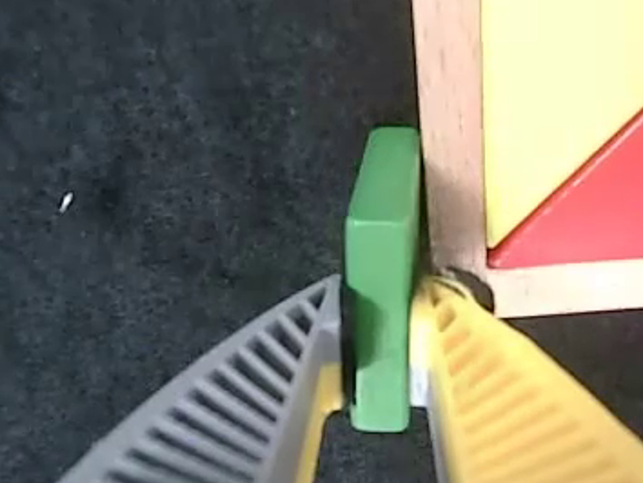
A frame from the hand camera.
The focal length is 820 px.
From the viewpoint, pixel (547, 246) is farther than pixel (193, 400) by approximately 34 millimeters.
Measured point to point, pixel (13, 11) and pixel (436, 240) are 75 millimeters apart.
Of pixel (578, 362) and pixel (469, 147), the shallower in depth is pixel (469, 147).
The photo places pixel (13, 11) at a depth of 128 millimeters.
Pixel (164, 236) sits 146 millimeters from the camera.
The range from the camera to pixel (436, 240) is 137 millimeters.
